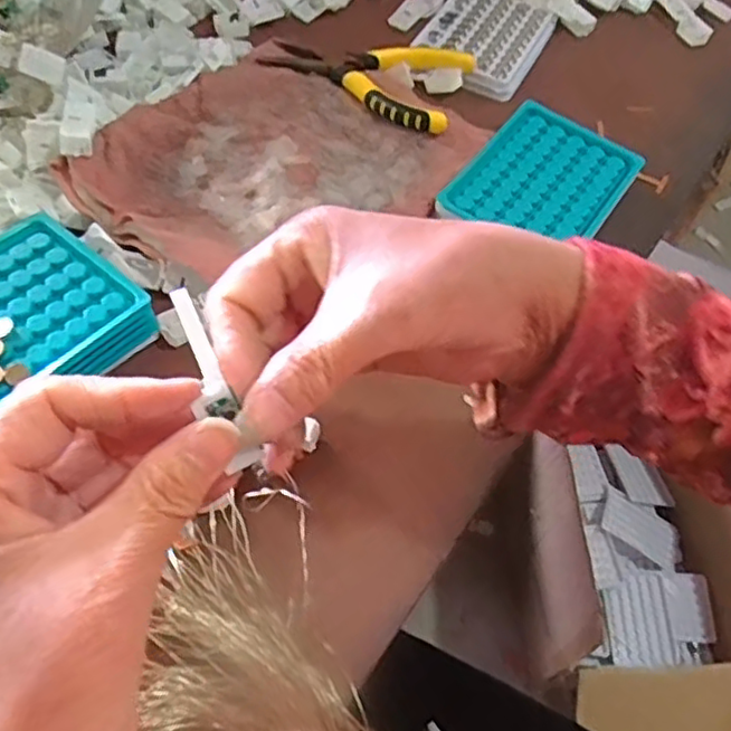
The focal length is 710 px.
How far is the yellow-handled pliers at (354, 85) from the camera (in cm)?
52.9
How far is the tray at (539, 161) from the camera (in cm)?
46.9
